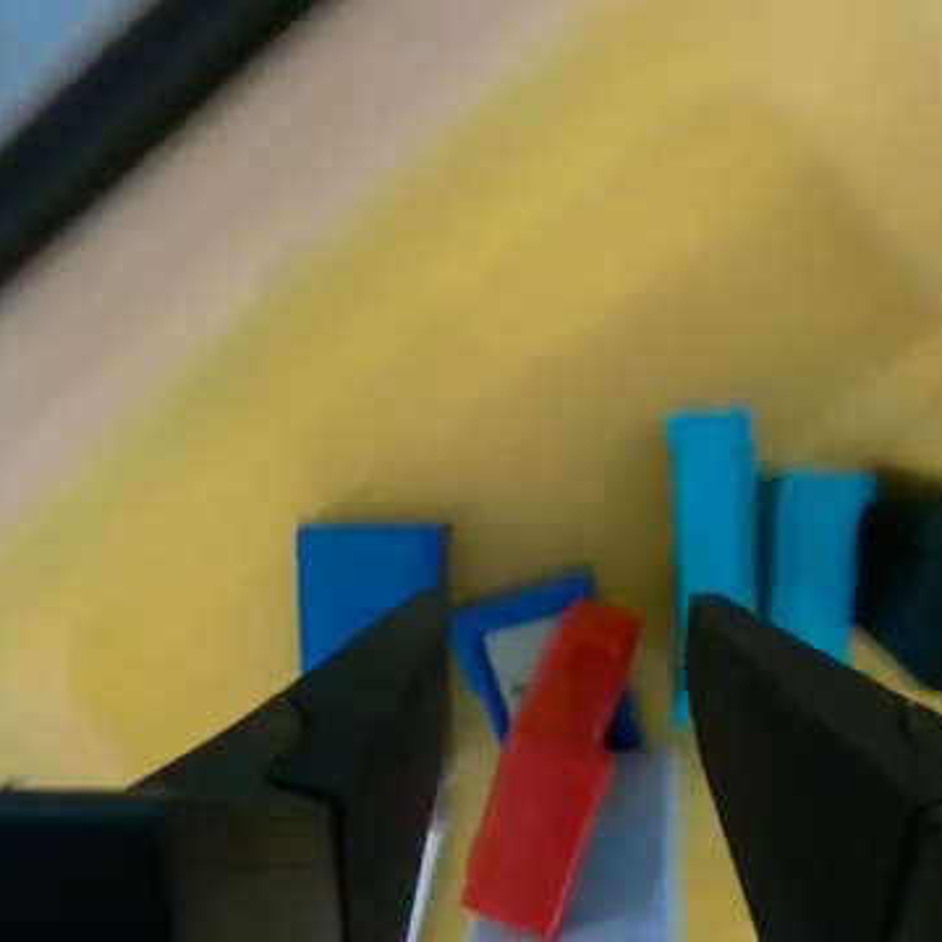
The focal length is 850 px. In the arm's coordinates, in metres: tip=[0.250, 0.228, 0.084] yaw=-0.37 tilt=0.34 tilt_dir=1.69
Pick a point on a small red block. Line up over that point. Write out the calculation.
Small red block: at (553, 760)
Spot straight below the gripper: (596, 541)
Offset right in the picture ~ -0.003 m
Offset up in the picture ~ -0.024 m
Picture right, in the arm's axes = (cos(yaw), sin(yaw)) = (cos(-0.37), sin(-0.37)) = (0.932, -0.362)
Picture up, in the arm's axes = (-sin(yaw), cos(yaw)) = (0.362, 0.932)
Move = offset right * picture right + offset up * picture up = -0.003 * (0.932, -0.362) + (-0.024) * (0.362, 0.932) = (-0.011, -0.021) m
New position = tip + move = (0.250, 0.228) + (-0.011, -0.021) = (0.239, 0.207) m
Distance to move = sqrt((-0.011)**2 + (-0.021)**2) = 0.024 m
Already lined up (within 0.02 m)? 0.024 >= 0.02, so no
